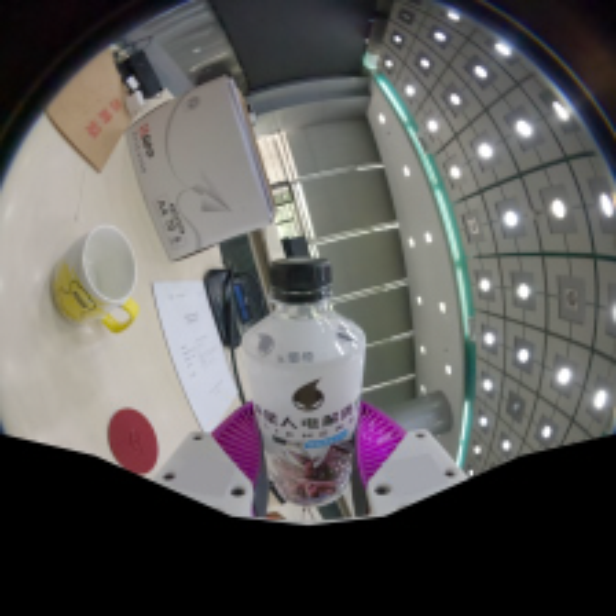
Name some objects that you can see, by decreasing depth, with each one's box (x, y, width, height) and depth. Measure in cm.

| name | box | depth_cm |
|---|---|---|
| black electronic device | [280, 236, 31, 22] | 445.5 |
| black electronic device | [204, 270, 63, 79] | 64.0 |
| white paper sheet | [154, 280, 82, 152] | 43.6 |
| white paper box | [126, 77, 149, 184] | 31.6 |
| red round coaster | [107, 410, 53, 63] | 20.0 |

